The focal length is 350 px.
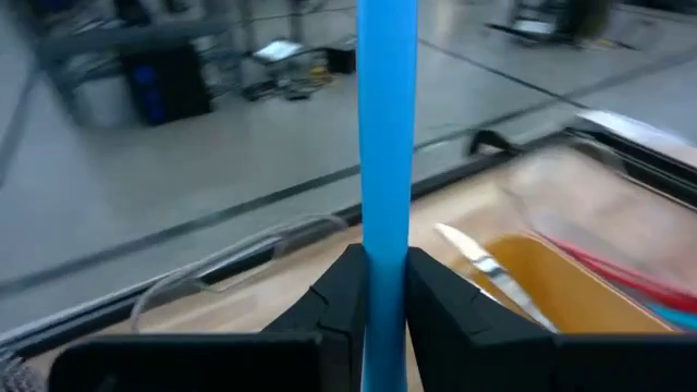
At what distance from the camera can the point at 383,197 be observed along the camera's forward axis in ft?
0.284

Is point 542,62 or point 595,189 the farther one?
point 542,62

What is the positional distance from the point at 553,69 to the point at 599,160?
3269 mm

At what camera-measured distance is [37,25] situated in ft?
7.771

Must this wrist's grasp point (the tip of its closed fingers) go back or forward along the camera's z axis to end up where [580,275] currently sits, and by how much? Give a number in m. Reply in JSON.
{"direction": "forward", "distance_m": 0.187}

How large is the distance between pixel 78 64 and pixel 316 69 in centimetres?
175.2

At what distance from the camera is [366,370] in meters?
0.101

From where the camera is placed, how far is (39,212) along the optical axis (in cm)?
173.1

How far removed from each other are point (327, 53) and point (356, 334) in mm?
3235

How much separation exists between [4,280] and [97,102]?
171.9cm

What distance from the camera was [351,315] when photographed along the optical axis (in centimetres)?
6.4

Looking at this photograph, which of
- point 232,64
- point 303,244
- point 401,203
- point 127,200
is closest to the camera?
point 401,203

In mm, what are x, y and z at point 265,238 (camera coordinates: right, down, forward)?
(-103, 46, 419)

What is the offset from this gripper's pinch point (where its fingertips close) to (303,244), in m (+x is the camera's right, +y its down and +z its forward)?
(-0.068, 0.035, 0.313)

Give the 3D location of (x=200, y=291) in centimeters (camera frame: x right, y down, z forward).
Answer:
(-16.2, 9.9, 37.6)

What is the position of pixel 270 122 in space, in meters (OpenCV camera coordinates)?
(-0.562, -0.533, 2.445)

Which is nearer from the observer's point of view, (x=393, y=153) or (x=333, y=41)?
(x=393, y=153)

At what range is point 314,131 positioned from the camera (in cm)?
234.9

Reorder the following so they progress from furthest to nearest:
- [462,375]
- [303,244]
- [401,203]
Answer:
[303,244], [401,203], [462,375]

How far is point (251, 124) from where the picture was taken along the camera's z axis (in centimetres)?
242.8

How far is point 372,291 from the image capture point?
0.094 meters

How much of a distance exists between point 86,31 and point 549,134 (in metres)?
2.759

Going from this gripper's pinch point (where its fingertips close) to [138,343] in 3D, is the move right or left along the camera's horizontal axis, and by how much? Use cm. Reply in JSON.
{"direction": "left", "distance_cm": 3.1}

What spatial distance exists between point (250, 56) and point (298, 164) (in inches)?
61.65

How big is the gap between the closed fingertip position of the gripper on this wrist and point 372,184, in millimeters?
33

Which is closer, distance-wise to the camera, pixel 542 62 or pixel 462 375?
pixel 462 375

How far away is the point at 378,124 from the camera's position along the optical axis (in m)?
0.081
